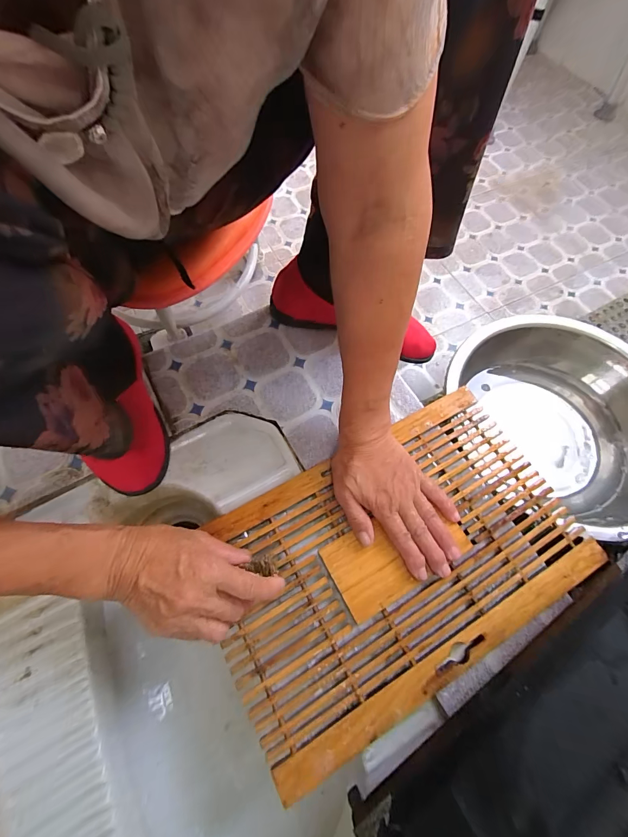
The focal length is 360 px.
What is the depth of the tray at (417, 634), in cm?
38.3
